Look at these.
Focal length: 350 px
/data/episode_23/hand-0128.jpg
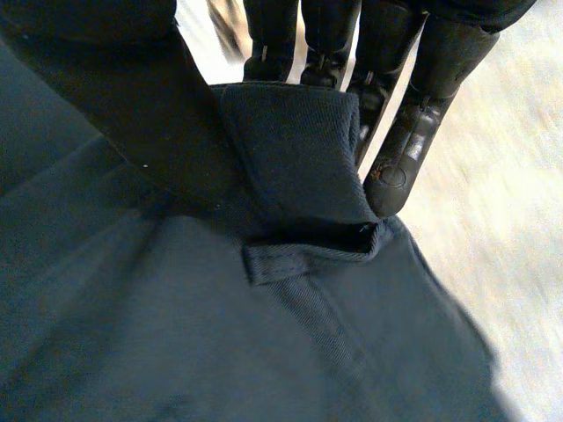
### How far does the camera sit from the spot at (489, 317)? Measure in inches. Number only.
20.3

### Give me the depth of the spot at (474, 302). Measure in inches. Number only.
21.0

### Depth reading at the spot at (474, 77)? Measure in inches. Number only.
27.9

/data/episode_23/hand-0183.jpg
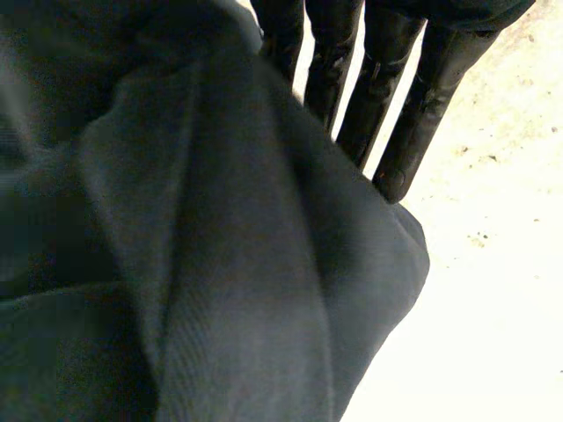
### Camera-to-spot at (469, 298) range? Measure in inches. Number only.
20.4

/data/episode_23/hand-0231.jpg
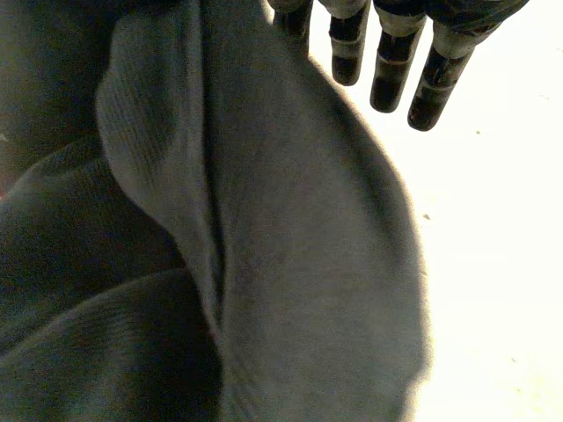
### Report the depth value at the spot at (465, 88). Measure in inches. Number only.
19.6

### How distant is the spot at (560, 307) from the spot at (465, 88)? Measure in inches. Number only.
13.0

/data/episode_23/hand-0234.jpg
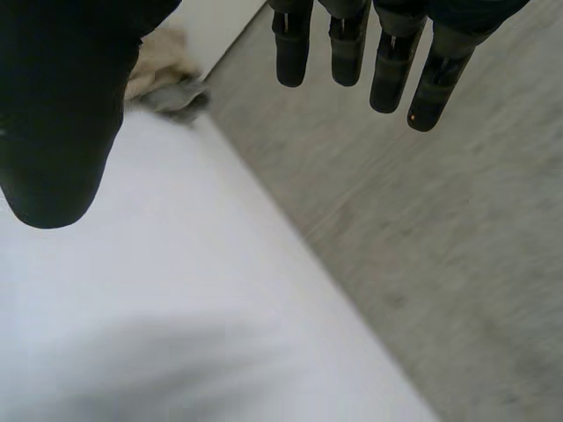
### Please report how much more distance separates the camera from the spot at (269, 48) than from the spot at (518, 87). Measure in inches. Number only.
12.8

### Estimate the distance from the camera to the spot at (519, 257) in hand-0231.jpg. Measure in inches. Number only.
18.7

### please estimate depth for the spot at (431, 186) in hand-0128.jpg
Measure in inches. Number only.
25.5

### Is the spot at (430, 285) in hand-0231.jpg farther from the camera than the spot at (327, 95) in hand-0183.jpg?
Yes.

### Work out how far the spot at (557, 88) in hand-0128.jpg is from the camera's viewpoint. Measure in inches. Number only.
24.5

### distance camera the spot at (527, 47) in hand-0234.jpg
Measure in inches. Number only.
22.8

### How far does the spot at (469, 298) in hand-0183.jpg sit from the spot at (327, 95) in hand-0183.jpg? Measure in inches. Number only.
19.7

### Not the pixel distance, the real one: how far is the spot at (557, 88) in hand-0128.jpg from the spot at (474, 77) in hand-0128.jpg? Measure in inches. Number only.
5.6

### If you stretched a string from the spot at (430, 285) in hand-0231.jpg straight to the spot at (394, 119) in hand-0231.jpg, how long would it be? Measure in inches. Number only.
9.6

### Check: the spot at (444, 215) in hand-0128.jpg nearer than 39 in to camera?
Yes.

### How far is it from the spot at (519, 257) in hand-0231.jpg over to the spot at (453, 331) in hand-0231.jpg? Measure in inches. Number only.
5.4

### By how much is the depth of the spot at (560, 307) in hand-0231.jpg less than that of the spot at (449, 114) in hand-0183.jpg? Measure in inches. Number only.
3.0

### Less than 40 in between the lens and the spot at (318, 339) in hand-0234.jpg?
Yes.

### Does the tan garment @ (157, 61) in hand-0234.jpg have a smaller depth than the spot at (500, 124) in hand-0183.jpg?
No.

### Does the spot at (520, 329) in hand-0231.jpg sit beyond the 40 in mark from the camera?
No.

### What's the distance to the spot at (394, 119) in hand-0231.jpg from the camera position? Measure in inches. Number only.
19.9

